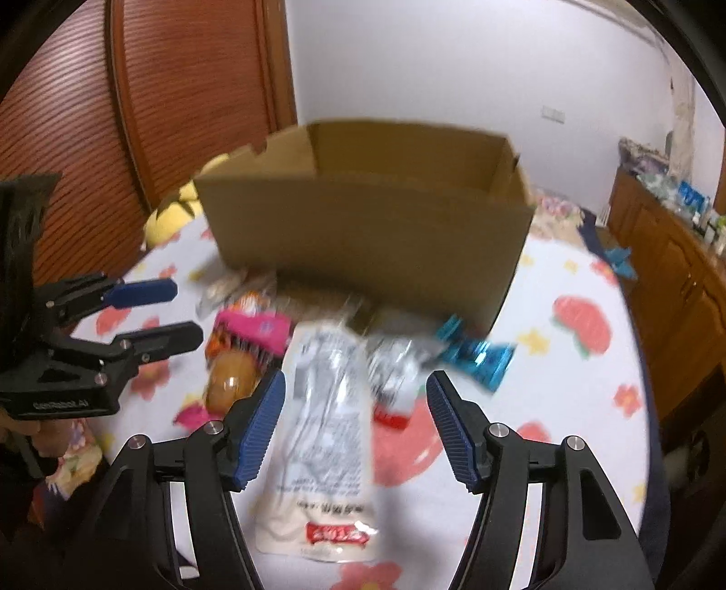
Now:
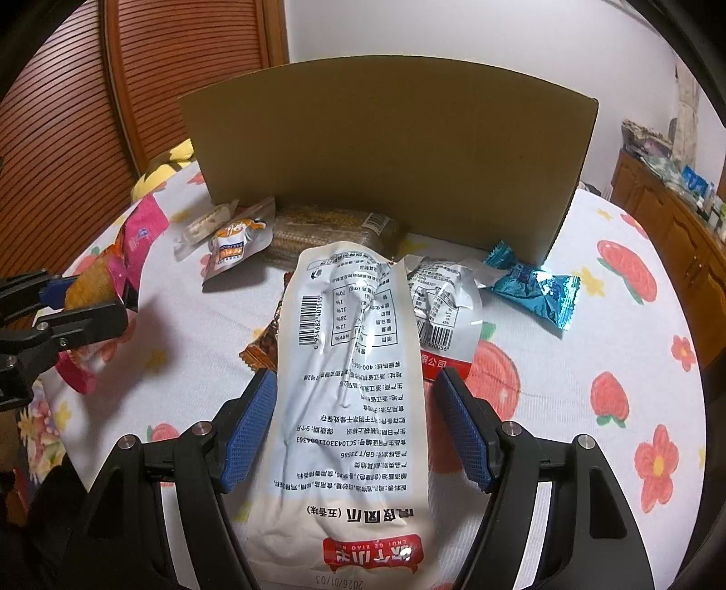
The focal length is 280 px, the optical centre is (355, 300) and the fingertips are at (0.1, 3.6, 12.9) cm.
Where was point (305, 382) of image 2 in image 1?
[297, 424]
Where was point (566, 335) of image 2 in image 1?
[496, 395]
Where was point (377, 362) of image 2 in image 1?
[344, 413]
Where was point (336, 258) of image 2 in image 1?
[320, 336]
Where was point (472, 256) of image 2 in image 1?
[427, 328]
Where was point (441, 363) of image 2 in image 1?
[388, 416]
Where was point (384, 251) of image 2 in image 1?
[357, 327]
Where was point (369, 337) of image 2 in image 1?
[339, 396]
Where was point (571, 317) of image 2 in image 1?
[502, 379]
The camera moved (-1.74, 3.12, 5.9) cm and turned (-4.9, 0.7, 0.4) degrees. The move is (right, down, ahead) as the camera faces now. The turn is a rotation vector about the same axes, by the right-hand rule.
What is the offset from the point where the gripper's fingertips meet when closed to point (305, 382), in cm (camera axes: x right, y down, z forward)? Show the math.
Match in image 1: (297, 424)
Lens distortion: too large to triangulate
Depth ≈ 10.8 cm
Right of the camera ≈ -2.0 cm
Down from the camera ≈ 3.3 cm
Offset = (right, down, depth) - fingertips = (-2.0, 3.3, 10.8) - (0.1, 3.6, 12.9) = (-2.1, -0.3, -2.1) cm
Between the fingers? maybe
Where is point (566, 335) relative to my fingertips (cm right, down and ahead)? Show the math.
Match in image 1: (496, 395)
Lens distortion: too large to triangulate
Depth ≈ 12.8 cm
Right of the camera ≈ 12.2 cm
Down from the camera ≈ 2.0 cm
Offset = (right, down, depth) - fingertips = (12.2, 2.0, 12.8) - (0.1, 3.6, 12.9) = (12.1, -1.6, -0.1) cm
Between the fingers? no
